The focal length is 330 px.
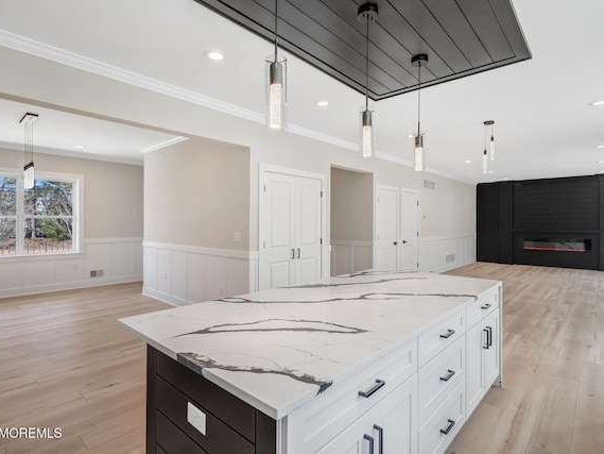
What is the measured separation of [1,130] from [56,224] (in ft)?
6.78

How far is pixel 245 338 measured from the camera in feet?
4.19

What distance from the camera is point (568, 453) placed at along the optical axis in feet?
6.35

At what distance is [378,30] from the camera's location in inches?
84.3

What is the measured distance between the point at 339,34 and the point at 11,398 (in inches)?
138

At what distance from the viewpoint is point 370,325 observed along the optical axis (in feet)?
4.74

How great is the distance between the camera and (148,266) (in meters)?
5.81

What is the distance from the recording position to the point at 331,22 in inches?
80.9

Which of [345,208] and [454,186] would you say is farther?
[454,186]

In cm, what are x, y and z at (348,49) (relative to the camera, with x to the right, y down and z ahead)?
(33, -127, 239)

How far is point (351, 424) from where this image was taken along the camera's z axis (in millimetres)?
1105

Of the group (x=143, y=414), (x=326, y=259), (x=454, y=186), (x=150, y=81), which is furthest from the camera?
(x=454, y=186)

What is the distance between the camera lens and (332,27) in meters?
2.10

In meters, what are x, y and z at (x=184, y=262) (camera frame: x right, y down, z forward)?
(-1.80, 0.53, 5.02)

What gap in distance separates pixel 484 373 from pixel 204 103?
345cm

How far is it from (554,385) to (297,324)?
2545 mm

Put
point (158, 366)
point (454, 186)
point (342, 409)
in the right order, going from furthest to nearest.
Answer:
point (454, 186), point (158, 366), point (342, 409)

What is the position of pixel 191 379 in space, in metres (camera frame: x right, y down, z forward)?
(-0.40, 0.54, 1.18)

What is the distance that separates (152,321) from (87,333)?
308 centimetres

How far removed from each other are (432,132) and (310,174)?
1824 mm

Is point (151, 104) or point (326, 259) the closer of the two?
point (151, 104)

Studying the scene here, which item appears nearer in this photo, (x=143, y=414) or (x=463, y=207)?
(x=143, y=414)

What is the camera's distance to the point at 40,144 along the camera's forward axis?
18.5ft
